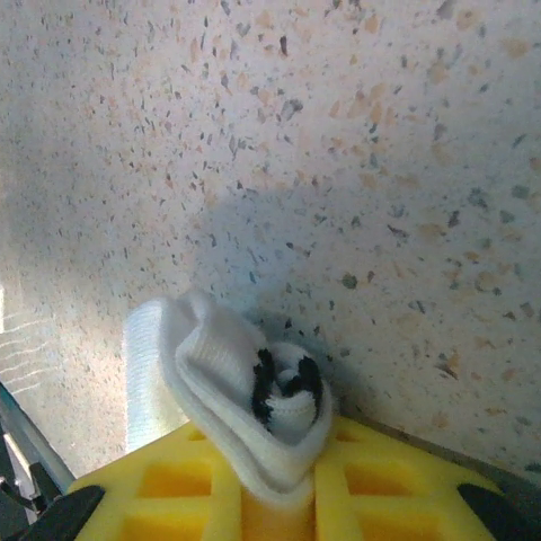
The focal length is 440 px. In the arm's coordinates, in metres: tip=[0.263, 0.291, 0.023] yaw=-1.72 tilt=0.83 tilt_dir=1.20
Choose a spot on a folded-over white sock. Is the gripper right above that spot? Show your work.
Folded-over white sock: pixel (255, 395)
Going straight down, the gripper lands at: (327, 409)
Offset right in the picture ≈ 0.004 m
Offset up in the picture ≈ 0.018 m
Picture right, in the arm's axes = (cos(yaw), sin(yaw)) = (cos(-1.72), sin(-1.72)) = (-0.149, -0.989)
Picture up, in the arm's axes = (-sin(yaw), cos(yaw)) = (0.989, -0.149)
Move = offset right × picture right + offset up × picture up = 0.004 × (-0.149, -0.989) + 0.018 × (0.989, -0.149) = (0.017, -0.007) m
Target = tip + move = (0.263, 0.291) + (0.017, -0.007) = (0.280, 0.284) m
Distance to move = √(0.017² + (-0.007)²) = 0.018 m
Lined up (within 0.02 m)? 0.018 < 0.02, so yes
